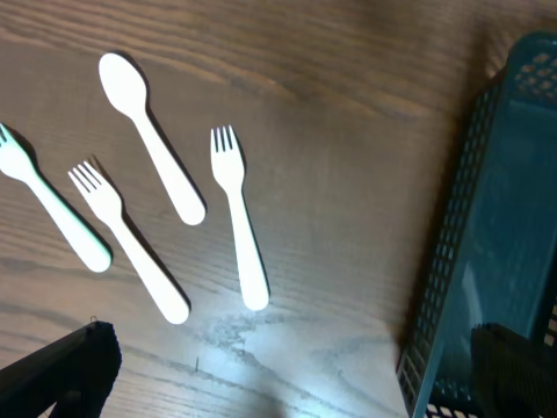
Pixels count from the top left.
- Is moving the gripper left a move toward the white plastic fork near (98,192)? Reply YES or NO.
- YES
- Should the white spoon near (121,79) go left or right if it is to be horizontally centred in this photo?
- Right
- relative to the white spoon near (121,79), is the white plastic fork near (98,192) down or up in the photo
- Down
